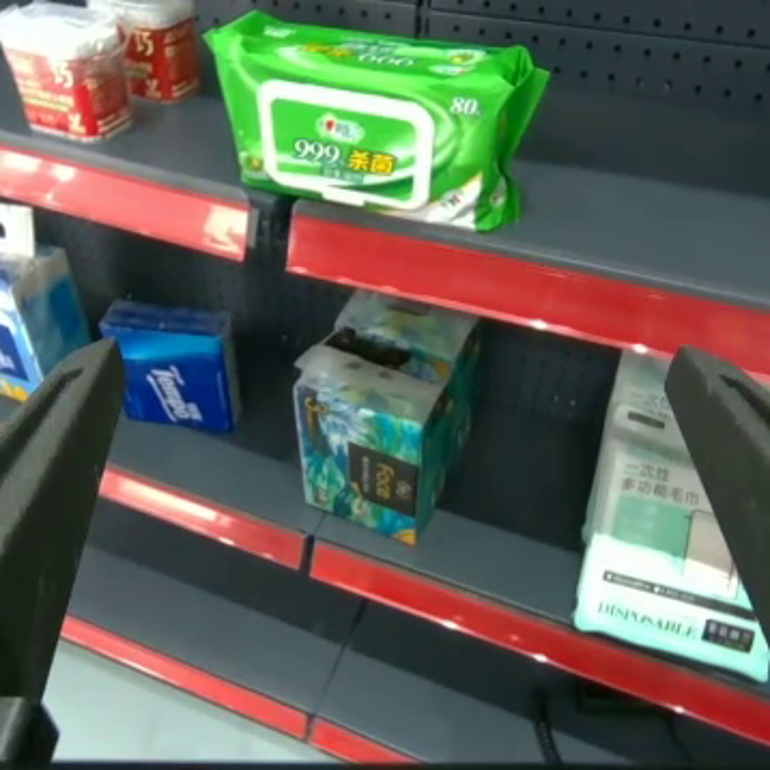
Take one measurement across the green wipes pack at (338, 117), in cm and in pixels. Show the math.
Physical size ~ 19.0 cm
Edges: (225, 102), (519, 141)
Size in pixels = sqrt((519 - 225)**2 + (141 - 102)**2) = 297 px
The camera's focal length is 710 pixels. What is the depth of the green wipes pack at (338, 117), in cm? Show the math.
Depth = focal length * physical size / size in pixels = 710 * 19.0 / 297 = 45.4 cm
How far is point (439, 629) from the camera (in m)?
1.059
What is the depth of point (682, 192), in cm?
50.9
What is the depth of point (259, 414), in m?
0.897
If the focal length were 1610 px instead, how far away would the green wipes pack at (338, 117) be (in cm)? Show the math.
Depth = focal length * physical size / size in pixels = 1610 * 19.0 / 297 = 103.0 cm
